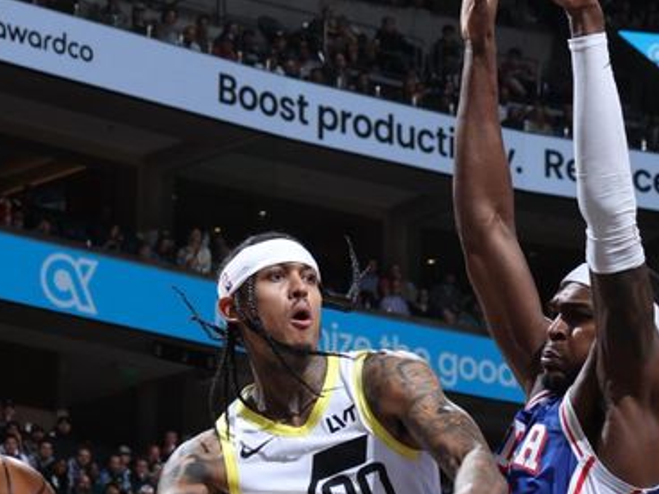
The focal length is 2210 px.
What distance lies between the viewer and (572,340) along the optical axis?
17.1 ft

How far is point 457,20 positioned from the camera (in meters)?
33.4

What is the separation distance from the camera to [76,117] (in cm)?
3009

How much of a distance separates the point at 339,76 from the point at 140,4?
9.21 ft

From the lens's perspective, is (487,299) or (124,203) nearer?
(487,299)

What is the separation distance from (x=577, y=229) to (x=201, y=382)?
271 inches

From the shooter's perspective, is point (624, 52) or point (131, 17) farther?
point (624, 52)

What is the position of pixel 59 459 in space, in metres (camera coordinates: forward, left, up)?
(22.38, 2.74, -2.16)

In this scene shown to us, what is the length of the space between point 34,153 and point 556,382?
85.3 feet

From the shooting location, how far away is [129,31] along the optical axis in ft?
89.2

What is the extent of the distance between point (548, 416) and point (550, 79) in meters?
28.1

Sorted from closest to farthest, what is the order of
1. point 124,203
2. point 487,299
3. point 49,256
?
point 487,299
point 49,256
point 124,203

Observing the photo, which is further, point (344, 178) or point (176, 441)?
point (344, 178)

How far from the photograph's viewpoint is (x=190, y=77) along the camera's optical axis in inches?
1089

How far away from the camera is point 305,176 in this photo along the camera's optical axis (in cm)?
3206

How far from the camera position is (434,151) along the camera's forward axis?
29.6 metres

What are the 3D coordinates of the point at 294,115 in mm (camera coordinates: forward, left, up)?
(28563, 452, 1705)

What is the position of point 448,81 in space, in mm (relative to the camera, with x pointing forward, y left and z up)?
(30397, -1638, 2280)

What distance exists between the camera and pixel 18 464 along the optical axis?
5.36 m

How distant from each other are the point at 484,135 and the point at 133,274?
21.2 metres

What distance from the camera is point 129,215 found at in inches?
1229

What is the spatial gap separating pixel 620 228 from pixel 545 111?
86.2 ft

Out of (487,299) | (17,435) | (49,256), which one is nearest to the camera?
(487,299)
